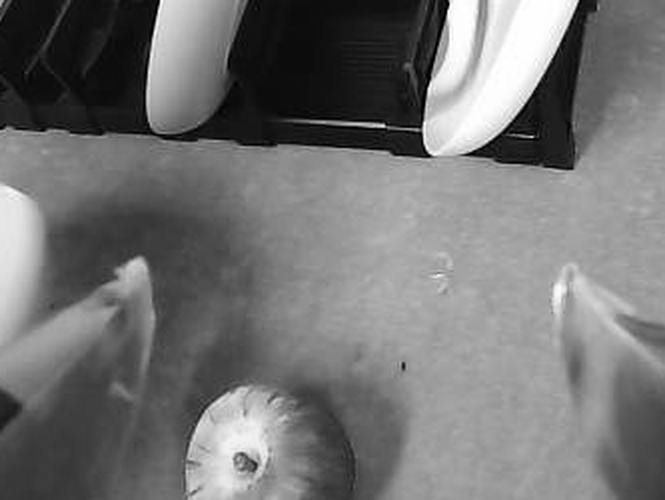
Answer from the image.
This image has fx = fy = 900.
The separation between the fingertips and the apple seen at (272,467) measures 27 cm.
